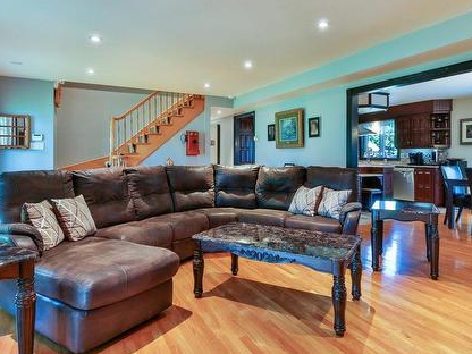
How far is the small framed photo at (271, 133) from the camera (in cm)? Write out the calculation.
Opposite edges: (271, 123), (271, 141)
Real size ≈ 38.1 cm
Apparent size = 141 − 123 = 18 px
Focal length ≈ 330 px
Distance from the camera = focal length × real size / apparent size = 330 × 38.1 / 18 = 698.5 cm
